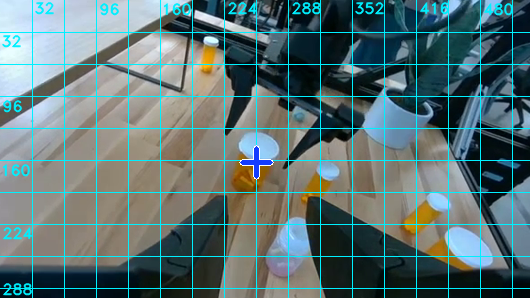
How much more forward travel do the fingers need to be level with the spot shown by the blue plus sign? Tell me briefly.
20.8 centimeters.
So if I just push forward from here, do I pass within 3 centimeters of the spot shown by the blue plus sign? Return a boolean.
False
